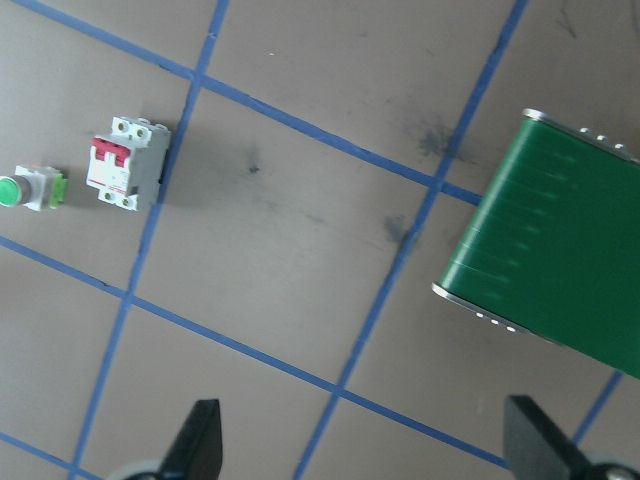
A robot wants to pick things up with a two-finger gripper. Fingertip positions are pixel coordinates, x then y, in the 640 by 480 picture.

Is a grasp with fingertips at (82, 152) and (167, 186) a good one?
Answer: Yes

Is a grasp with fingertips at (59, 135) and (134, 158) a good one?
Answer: No

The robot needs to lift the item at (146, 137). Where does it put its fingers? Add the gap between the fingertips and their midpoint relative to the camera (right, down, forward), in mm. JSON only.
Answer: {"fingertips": [[84, 149], [169, 181]], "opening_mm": 83, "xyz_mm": [-180, -65, 417]}

